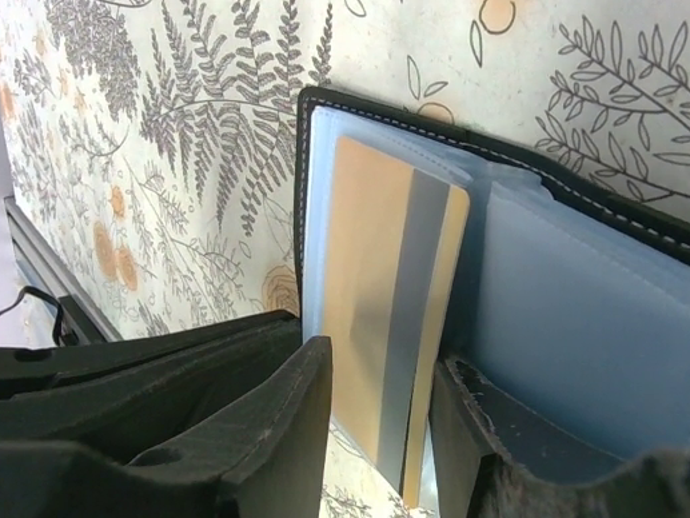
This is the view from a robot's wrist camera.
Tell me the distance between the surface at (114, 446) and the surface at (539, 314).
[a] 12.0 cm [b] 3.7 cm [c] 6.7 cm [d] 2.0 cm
a
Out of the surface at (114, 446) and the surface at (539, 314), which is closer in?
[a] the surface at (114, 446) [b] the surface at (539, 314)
b
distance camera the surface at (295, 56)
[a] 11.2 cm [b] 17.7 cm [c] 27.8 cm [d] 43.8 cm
b
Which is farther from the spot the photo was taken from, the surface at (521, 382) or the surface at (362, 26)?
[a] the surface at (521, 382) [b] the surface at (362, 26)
b
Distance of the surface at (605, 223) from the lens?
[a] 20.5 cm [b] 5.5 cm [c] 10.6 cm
c
